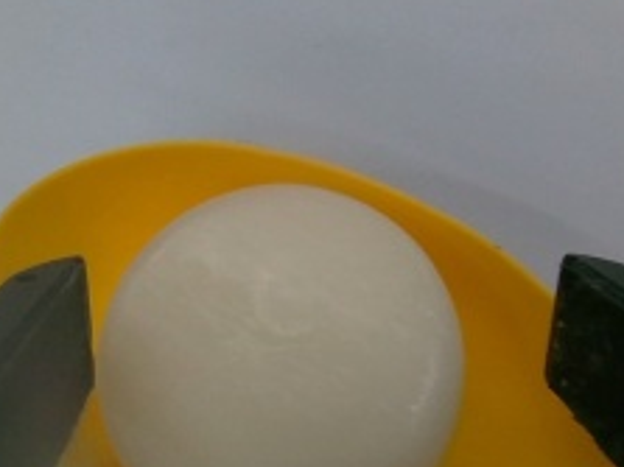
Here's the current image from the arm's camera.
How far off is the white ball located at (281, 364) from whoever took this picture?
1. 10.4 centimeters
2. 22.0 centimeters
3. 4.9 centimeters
1.

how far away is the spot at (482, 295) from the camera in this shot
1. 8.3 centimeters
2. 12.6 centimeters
2.

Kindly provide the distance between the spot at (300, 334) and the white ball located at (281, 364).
0.6 centimeters

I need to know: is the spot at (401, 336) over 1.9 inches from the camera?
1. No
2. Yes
2.

